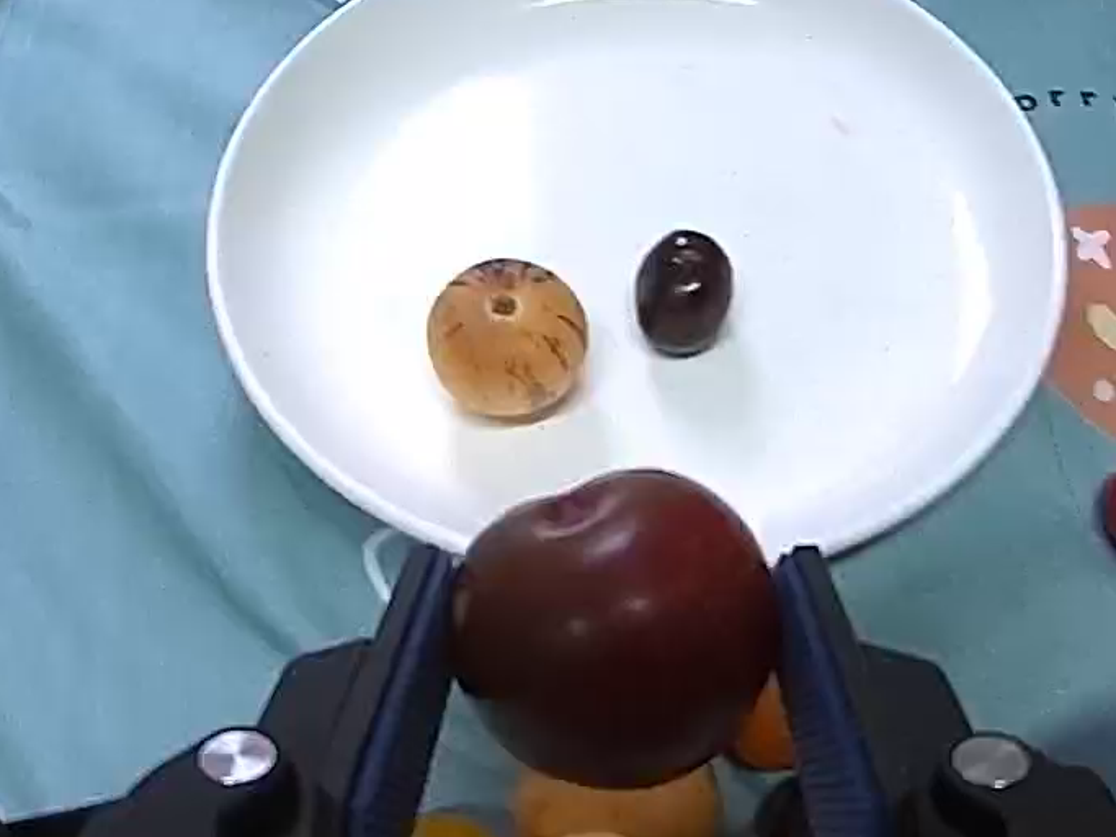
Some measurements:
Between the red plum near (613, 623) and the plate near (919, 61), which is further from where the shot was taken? The plate is further.
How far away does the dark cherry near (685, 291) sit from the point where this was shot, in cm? 26.8 cm, roughly.
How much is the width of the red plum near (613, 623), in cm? I'd put it at 3.8 cm.
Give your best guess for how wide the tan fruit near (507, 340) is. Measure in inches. Roughly 1.6 in.
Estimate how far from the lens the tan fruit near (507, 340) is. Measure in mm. Roughly 247 mm from the viewpoint.
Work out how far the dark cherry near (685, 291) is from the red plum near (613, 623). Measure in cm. The distance is about 17.1 cm.
